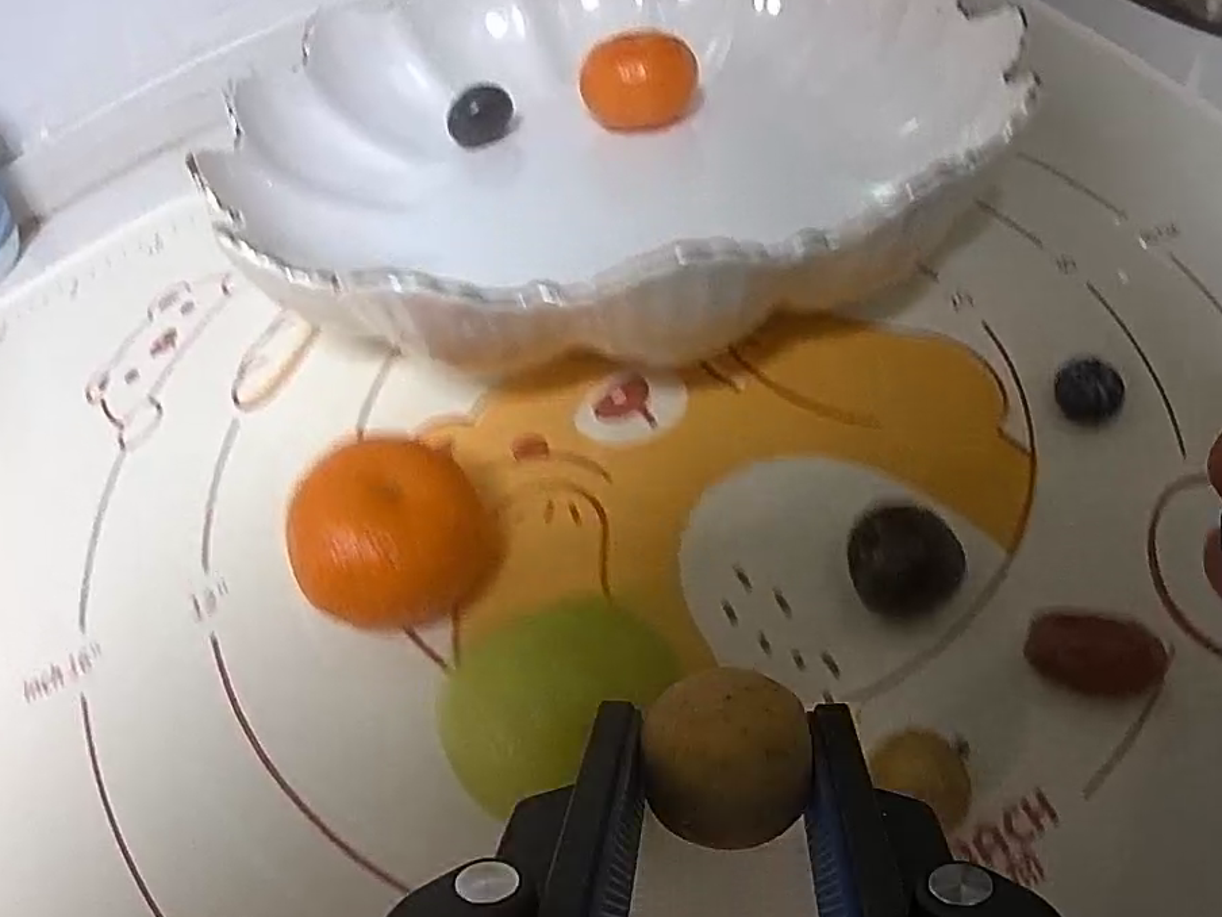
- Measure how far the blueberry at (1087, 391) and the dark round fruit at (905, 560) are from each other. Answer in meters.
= 0.085
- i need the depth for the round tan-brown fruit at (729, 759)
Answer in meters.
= 0.104
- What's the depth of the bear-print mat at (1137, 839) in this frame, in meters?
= 0.155
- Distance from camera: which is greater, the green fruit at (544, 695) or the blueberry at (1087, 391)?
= blueberry
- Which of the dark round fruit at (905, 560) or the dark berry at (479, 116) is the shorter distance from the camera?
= dark round fruit
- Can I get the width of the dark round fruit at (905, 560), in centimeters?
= 2.6
